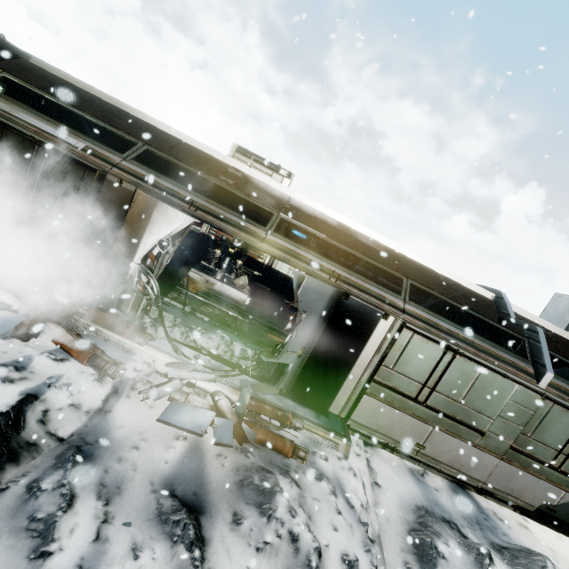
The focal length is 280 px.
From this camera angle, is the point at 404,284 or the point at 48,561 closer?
the point at 48,561

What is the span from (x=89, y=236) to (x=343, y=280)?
574 cm

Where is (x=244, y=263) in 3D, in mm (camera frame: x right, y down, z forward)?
(-2092, -1080, 14711)

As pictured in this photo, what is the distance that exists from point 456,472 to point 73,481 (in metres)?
7.68

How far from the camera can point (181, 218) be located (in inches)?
210

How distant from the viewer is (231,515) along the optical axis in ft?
11.9

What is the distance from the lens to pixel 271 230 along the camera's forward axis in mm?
6609

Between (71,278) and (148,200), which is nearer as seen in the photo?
(148,200)

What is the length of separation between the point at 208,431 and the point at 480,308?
8.12 meters

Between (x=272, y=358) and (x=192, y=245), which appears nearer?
(x=272, y=358)

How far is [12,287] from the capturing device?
5422mm

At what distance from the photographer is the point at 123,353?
5.50m

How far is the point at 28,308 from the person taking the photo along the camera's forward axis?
5.23 meters

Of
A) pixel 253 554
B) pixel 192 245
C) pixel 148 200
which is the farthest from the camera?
pixel 192 245

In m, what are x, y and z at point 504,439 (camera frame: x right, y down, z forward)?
(5.07, 3.57, 6.55)

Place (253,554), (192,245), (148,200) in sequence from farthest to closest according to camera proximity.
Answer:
(192,245), (148,200), (253,554)

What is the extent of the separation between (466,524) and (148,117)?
12702 mm

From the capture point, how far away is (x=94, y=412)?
4277mm

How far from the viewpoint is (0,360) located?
397 cm

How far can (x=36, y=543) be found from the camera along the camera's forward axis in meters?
2.64

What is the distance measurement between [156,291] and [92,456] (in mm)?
2956

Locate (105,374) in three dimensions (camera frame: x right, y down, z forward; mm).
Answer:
(-2912, 1467, 4625)

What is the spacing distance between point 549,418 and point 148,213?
32.1 ft
